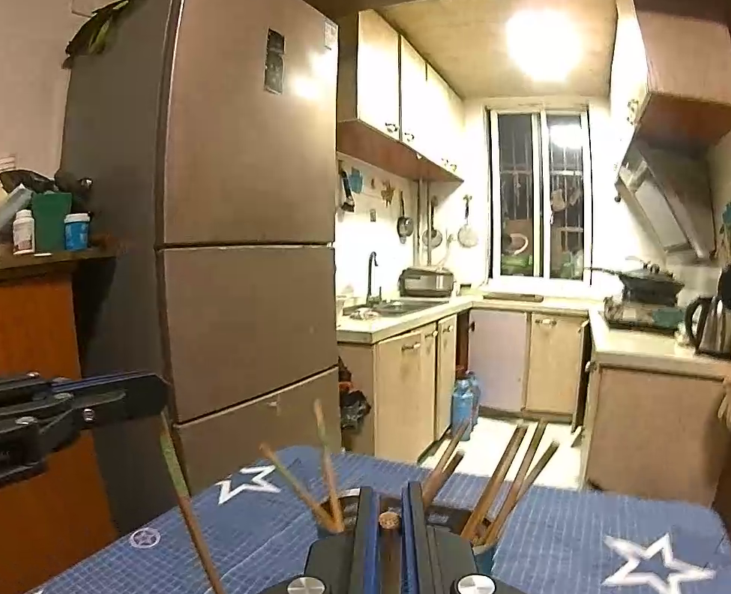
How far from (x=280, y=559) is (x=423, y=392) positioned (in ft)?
5.77

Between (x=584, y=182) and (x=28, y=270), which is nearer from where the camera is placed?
(x=28, y=270)

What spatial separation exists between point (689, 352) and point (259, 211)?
1.45 metres

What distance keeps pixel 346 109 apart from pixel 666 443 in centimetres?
178.8

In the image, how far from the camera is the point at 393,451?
74.75 inches

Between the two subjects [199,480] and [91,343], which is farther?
[91,343]

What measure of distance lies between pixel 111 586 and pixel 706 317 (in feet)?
5.71

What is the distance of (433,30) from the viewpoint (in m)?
2.21

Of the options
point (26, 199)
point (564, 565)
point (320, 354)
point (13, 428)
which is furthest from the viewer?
point (320, 354)

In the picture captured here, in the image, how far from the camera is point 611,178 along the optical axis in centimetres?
294.0

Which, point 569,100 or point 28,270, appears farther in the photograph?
point 569,100

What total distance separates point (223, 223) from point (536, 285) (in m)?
2.81

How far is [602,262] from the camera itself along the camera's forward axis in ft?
9.99

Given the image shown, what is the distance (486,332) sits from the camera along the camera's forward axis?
2938 millimetres

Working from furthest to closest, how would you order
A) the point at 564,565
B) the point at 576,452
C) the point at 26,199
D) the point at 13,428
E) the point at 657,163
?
the point at 576,452 > the point at 657,163 > the point at 26,199 > the point at 564,565 > the point at 13,428

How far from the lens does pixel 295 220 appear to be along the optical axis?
3.699 ft

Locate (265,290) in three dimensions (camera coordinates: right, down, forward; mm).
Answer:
(-230, -18, 1050)

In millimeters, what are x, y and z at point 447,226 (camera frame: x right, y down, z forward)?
(608, -539, 3440)

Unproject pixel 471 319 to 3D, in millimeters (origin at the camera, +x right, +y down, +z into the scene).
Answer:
(696, 137, 2981)

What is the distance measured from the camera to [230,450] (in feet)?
3.09

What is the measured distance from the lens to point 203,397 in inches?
35.21

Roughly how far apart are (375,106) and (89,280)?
1.48 metres

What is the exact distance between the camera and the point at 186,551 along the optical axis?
18.93 inches
